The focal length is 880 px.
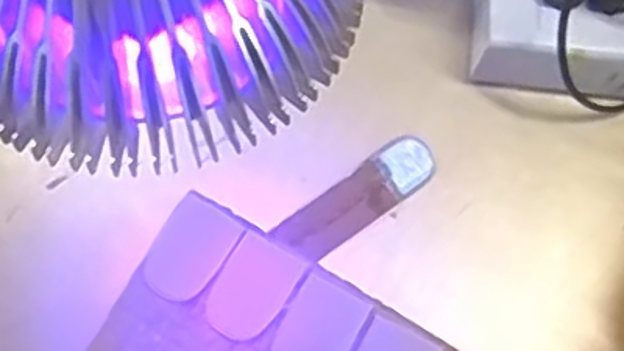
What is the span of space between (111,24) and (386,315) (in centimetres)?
26.3

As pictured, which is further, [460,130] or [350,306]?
[460,130]

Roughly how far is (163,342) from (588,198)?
0.215 meters

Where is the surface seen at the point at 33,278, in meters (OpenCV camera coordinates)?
(-0.133, 0.049, 0.415)

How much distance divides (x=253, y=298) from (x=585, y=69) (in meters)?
0.192

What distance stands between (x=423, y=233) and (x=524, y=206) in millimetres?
52

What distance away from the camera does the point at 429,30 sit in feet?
1.502

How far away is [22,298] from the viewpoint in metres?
0.412

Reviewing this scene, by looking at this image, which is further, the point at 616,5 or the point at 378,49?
the point at 378,49

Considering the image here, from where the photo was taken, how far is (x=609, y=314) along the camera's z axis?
1.369 ft

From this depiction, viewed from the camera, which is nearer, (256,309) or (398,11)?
(256,309)

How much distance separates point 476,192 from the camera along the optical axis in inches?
16.99

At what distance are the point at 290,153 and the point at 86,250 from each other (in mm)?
110

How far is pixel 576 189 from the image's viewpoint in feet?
1.422

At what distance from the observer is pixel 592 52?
0.411m

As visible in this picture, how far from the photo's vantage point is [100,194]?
424 millimetres

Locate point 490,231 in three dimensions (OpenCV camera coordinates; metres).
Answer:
(0.086, 0.027, 0.425)

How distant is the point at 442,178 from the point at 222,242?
113mm

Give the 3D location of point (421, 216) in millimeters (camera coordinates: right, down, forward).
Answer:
(53, 20, 427)

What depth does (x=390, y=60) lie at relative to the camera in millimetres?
456

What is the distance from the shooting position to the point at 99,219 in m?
0.422
